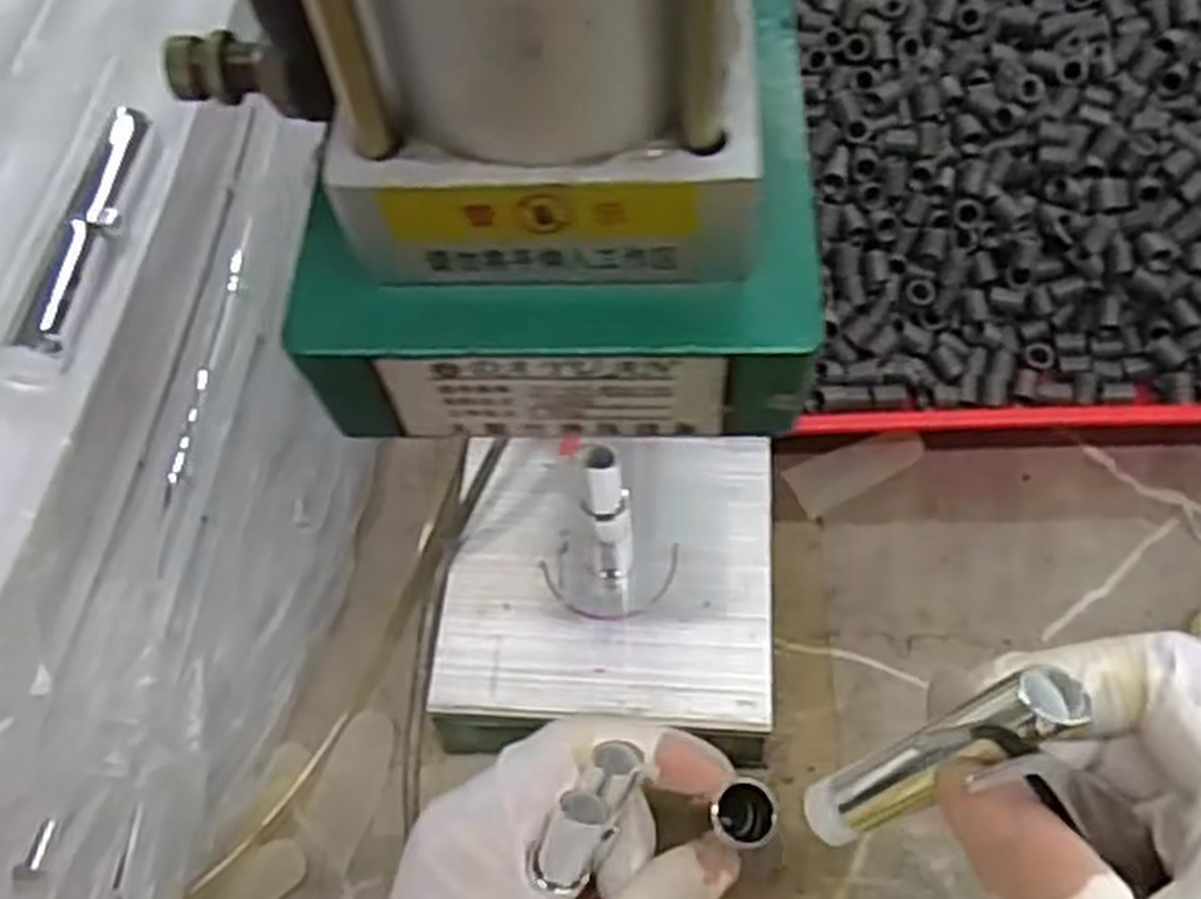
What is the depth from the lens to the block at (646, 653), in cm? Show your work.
Opposite edges: (440, 608), (770, 608)
Real size across the line of sight ~ 11.5 cm
Apparent size = 770 - 440 = 330 px
Focal length ~ 1040 px
Depth = focal length * real size / apparent size = 1040 * 11.5 / 330 = 36.2 cm
